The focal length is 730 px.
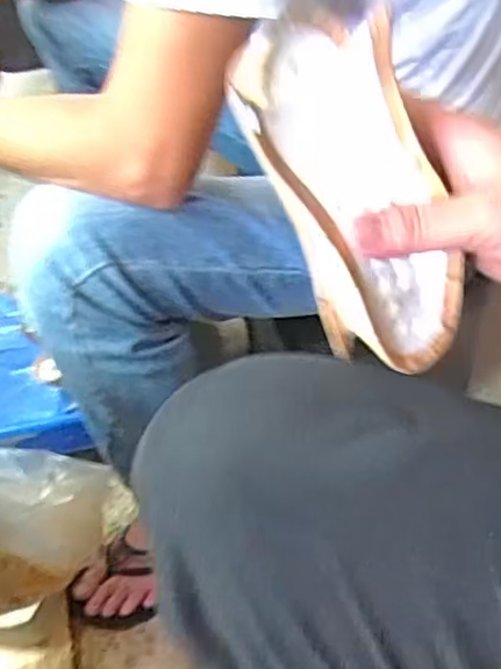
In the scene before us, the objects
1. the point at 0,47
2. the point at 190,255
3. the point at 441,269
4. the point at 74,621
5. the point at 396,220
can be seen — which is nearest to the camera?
the point at 396,220

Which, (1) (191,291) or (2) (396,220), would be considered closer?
(2) (396,220)

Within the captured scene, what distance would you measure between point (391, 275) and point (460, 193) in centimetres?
5.6

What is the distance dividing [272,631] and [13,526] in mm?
351

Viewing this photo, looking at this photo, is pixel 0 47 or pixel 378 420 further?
pixel 0 47

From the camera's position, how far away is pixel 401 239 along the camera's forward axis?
1.117ft

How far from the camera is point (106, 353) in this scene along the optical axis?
604 millimetres

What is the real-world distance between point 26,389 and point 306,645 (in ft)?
2.28

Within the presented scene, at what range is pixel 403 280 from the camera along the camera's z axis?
37.9 cm

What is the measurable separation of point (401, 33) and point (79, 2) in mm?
386

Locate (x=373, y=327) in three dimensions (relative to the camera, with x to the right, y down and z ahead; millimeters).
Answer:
(66, -3, 375)

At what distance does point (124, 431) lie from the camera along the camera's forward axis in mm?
700

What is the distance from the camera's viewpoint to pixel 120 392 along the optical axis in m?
0.64

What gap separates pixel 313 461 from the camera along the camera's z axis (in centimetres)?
35.3

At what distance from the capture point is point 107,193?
1.853ft

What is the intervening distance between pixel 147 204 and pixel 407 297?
0.26 metres

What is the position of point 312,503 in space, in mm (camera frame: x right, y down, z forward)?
(31, 82, 348)

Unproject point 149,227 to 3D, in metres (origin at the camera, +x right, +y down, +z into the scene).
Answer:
(-0.071, -0.079, 0.577)

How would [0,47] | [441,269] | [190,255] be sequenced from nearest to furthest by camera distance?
[441,269] → [190,255] → [0,47]

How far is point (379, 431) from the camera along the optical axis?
1.206 feet

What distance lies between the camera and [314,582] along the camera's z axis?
1.155ft

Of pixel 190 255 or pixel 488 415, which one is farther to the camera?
pixel 190 255

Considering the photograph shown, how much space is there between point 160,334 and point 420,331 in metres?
0.28
